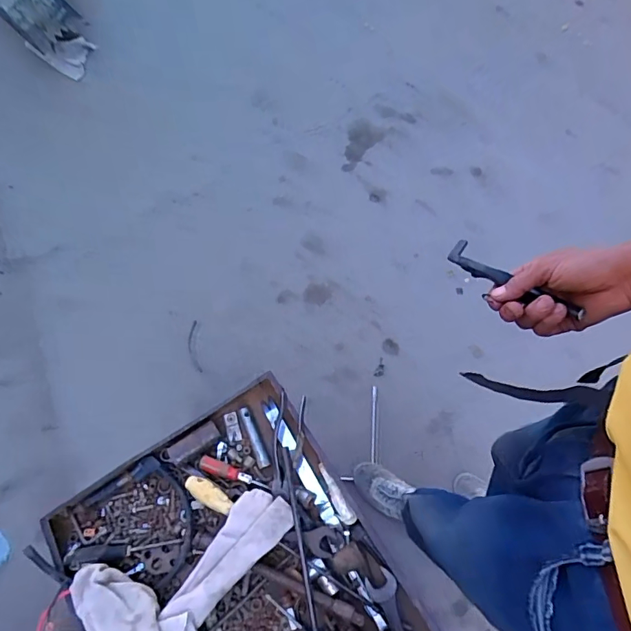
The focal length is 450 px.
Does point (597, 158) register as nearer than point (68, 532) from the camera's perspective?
No

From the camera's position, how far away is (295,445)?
2.264 ft

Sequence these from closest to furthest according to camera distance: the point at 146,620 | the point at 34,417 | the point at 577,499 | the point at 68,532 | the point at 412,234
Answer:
the point at 577,499 → the point at 146,620 → the point at 68,532 → the point at 34,417 → the point at 412,234

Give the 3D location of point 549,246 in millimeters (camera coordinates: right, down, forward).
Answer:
(880, -259, 1694)

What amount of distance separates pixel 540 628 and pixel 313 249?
49.78 inches

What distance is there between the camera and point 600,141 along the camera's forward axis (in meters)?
1.69

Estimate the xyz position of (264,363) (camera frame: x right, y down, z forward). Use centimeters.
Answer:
(-16.2, 15.2, 144.0)

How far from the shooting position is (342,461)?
4.149 feet

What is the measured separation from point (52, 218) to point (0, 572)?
1067mm

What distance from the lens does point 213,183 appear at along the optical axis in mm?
1628

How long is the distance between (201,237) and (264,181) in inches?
12.04

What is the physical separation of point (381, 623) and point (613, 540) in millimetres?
371

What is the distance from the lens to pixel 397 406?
1344 mm

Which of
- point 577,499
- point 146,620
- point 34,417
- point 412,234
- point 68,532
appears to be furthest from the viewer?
point 412,234

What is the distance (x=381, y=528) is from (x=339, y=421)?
0.30m

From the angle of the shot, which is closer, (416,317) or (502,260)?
(416,317)

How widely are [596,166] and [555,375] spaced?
0.89 metres

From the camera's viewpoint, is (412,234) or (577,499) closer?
(577,499)

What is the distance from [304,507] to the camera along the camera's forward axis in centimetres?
64.3

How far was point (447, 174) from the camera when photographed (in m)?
1.68

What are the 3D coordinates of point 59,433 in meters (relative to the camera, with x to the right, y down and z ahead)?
(-0.782, 0.361, 1.376)

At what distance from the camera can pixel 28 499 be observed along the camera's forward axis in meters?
1.27

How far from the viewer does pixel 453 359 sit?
1.41 metres
